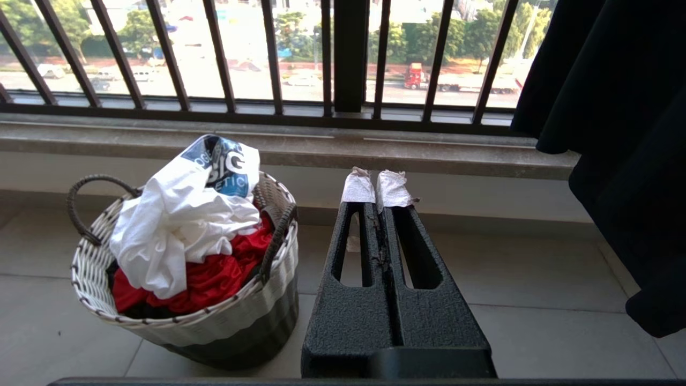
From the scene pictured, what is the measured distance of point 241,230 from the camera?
0.561 meters

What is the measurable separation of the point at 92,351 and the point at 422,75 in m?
0.989

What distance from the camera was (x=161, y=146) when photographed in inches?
34.58

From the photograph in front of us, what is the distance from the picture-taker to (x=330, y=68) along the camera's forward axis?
83.7 centimetres

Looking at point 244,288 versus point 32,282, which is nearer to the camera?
point 244,288

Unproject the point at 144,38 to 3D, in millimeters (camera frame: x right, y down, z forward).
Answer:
(-488, -387, 836)

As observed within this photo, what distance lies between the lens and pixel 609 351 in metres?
0.729

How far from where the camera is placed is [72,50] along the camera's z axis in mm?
830

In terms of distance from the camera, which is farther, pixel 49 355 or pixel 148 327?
pixel 49 355

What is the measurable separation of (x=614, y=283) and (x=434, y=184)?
50.4 cm

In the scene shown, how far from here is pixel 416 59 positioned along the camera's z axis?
829 millimetres

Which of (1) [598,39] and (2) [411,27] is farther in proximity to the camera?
(2) [411,27]

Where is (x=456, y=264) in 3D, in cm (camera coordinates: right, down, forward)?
(29.2, 17.8, 89.7)

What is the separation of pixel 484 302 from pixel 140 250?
723mm

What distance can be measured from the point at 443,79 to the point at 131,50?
30.83 inches

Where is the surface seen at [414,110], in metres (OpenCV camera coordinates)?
(0.185, -0.229, 0.916)

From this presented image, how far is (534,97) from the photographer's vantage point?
455mm

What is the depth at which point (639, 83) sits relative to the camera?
0.305 m

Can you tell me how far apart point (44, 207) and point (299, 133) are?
2.768 ft

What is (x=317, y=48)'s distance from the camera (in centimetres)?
84.3

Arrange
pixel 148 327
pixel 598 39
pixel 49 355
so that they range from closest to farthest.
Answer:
pixel 598 39 → pixel 148 327 → pixel 49 355

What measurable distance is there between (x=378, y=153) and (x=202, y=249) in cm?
49.7

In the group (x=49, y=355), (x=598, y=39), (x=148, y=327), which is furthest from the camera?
(x=49, y=355)
